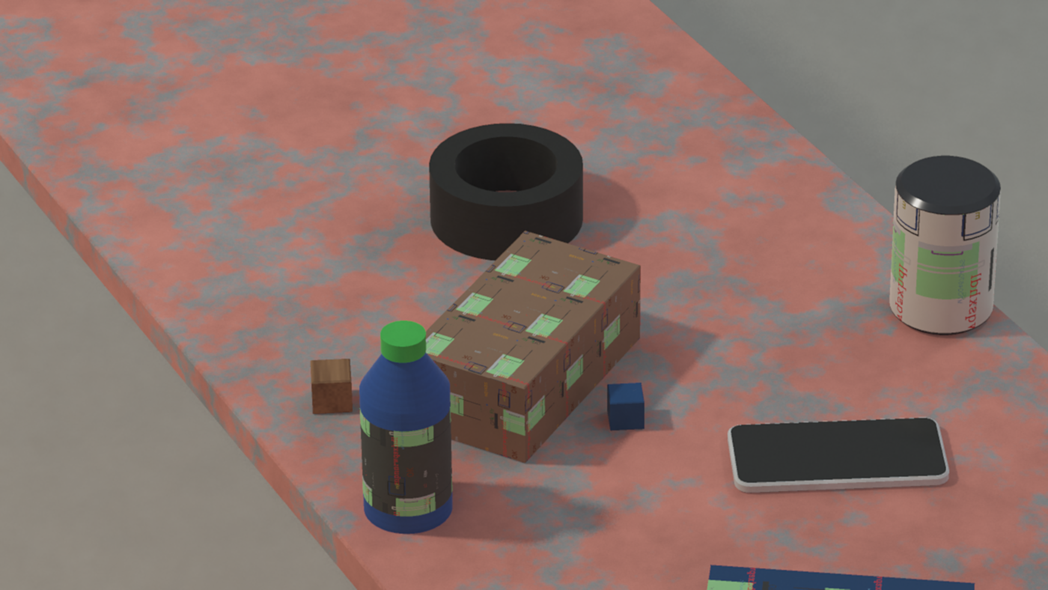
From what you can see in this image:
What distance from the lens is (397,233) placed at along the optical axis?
3151mm

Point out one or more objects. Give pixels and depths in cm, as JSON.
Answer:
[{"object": "bottle", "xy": [406, 435], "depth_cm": 280.4}, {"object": "cube", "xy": [331, 385], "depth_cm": 295.0}]

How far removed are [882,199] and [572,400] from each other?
5.142ft

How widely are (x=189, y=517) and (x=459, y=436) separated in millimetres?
1139

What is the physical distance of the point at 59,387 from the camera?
4.208 m

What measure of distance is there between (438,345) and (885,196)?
1627mm

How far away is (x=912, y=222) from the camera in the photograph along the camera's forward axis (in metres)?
2.990

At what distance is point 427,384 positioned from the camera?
2798 mm

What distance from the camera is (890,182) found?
450.3 centimetres

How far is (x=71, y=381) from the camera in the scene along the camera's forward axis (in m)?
4.216

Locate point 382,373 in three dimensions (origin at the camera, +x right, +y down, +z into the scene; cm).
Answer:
(-9.3, 5.1, 279.8)

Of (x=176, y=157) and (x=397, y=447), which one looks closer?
(x=397, y=447)

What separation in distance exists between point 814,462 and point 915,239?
0.197 meters

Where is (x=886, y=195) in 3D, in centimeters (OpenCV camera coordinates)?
(38.2, -10.4, 448.2)

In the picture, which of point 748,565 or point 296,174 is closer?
point 748,565

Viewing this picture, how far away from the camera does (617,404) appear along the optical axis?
293.2cm

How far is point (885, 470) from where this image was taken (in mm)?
2891
